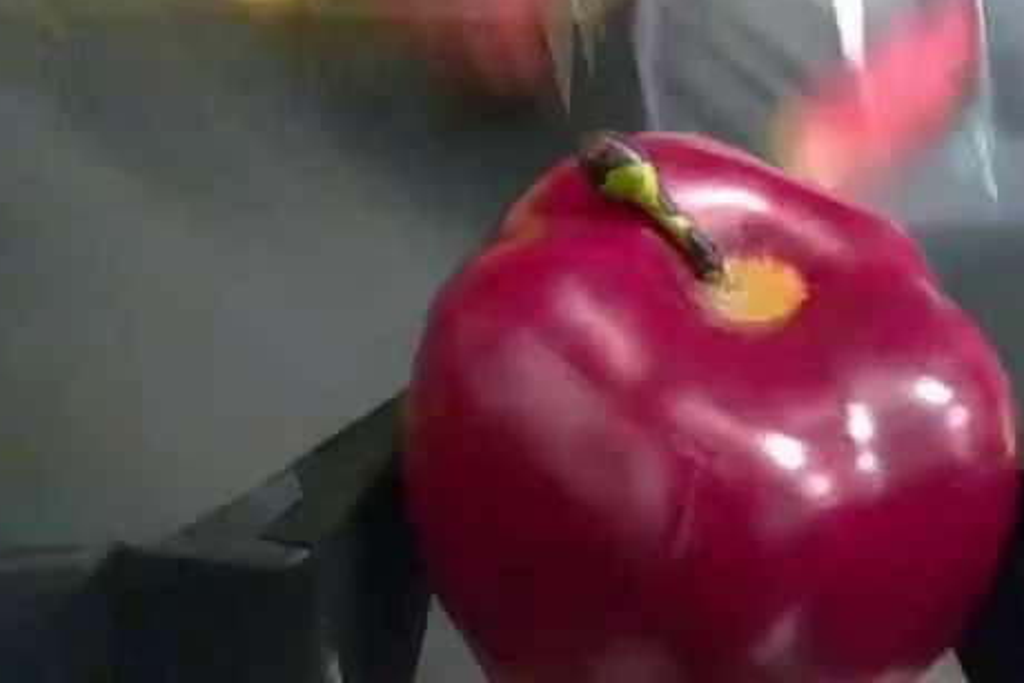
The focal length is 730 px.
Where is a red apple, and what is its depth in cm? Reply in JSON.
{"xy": [713, 417], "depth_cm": 6.1}
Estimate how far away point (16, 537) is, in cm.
27.8
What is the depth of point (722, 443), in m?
0.060
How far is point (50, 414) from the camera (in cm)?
28.7
